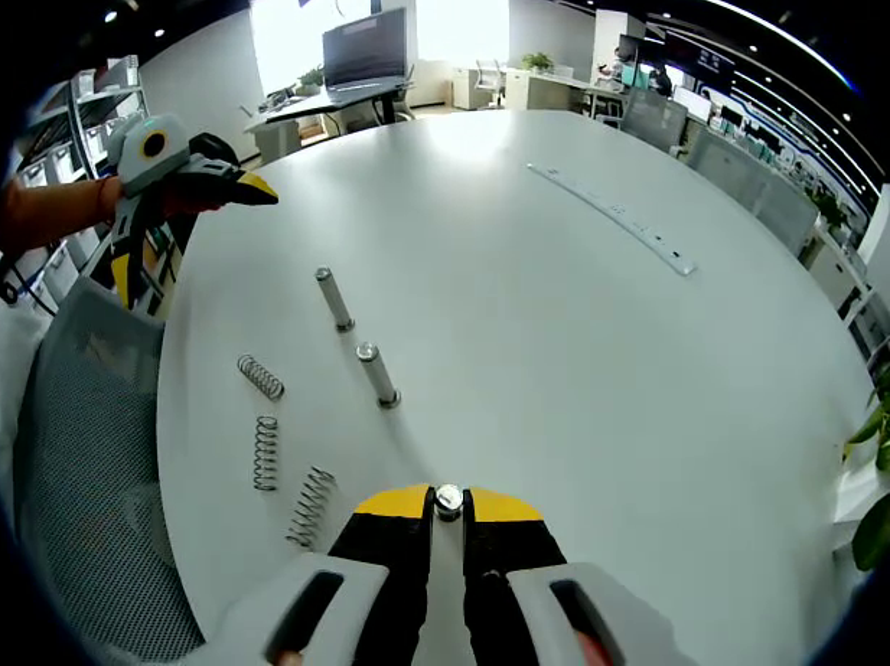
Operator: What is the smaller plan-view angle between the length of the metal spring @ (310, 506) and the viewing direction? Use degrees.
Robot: 17 deg
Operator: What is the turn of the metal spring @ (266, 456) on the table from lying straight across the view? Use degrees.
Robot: 80 deg
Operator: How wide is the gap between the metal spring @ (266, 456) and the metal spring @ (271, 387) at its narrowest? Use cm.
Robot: 1.3 cm
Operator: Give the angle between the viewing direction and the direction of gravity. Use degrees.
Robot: 37 deg
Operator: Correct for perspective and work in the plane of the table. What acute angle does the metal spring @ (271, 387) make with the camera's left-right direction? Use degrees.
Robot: 30 deg
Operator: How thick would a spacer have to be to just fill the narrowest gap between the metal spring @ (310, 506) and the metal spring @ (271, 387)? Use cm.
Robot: 6.3 cm
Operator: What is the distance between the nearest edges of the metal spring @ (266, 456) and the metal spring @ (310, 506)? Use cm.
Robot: 1.9 cm
